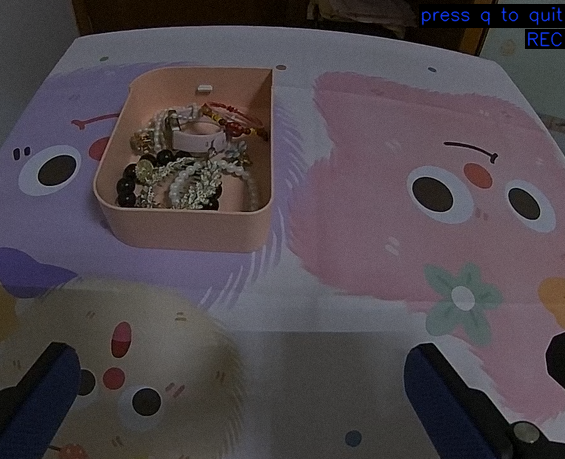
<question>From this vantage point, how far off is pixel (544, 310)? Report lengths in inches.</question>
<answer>10.8 in</answer>
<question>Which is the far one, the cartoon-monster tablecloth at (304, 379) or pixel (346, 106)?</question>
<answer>pixel (346, 106)</answer>
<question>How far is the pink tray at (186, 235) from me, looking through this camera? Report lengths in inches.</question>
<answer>10.4 in</answer>
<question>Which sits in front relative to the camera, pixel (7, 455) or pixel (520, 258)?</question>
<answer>pixel (7, 455)</answer>
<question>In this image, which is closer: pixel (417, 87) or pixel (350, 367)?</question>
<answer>pixel (350, 367)</answer>
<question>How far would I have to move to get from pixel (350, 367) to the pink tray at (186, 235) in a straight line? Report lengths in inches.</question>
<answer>5.6 in</answer>
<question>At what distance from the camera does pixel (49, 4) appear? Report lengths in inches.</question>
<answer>41.1 in</answer>
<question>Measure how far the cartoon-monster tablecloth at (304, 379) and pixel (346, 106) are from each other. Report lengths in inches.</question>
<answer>11.3 in</answer>
